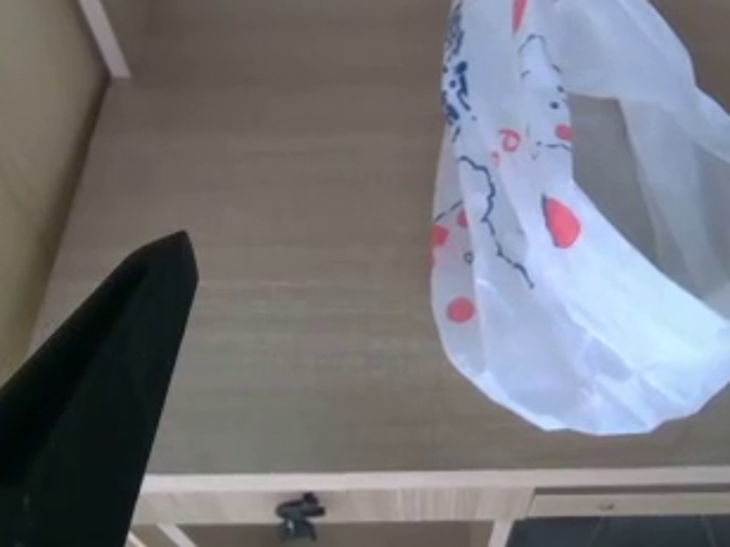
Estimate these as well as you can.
Query: How wide is the bag, so I know how far to open the claw? [centimetres] Reply in plain English.
Result: Side to side, the width of the bag is about 27.9 centimetres.
Query: Say the depth of the bag. [centimetres] Reply in plain English.
Result: Measured from the camera, the bag is 40.1 centimetres away.
